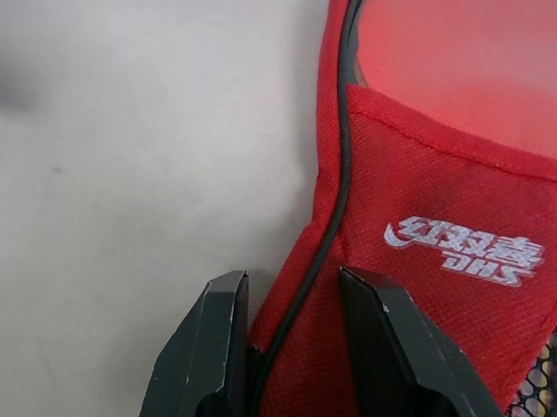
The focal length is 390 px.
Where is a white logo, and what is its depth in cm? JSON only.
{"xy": [483, 255], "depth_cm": 10.0}
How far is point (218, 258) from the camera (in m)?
0.112
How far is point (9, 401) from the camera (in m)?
0.091
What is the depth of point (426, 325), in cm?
7.0
